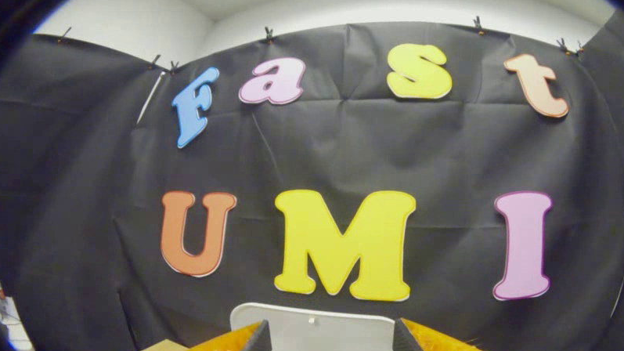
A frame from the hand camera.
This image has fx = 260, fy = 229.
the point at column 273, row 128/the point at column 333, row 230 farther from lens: The point at column 273, row 128
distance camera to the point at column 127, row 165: 34.8 inches
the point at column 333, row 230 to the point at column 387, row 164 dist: 9.0 inches
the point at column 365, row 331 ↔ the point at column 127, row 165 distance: 44.8 inches
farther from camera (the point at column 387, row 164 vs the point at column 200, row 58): The point at column 200, row 58
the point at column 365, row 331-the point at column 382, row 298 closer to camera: The point at column 365, row 331
